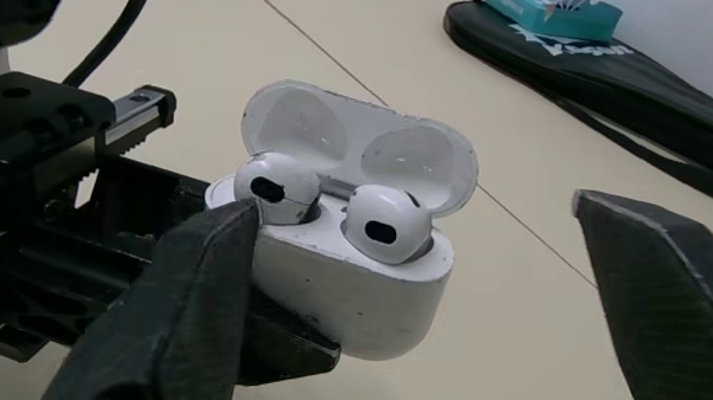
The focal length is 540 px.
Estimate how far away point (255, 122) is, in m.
0.120
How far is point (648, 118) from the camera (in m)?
0.509
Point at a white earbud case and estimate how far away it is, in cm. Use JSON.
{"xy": [371, 306], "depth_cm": 11.0}
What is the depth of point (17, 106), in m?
0.119
